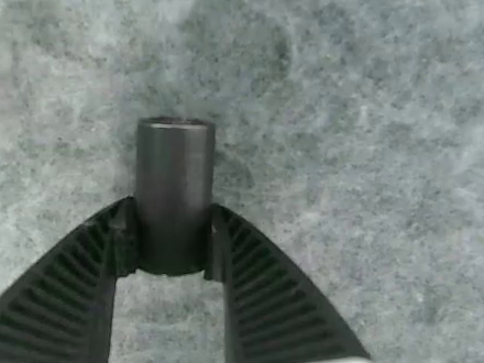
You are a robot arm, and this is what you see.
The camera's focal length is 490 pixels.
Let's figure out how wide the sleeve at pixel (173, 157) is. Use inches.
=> ~0.7 inches
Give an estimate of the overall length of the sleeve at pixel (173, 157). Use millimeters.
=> ~37 millimeters
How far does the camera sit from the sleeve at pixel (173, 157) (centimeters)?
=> ~11.4 centimeters
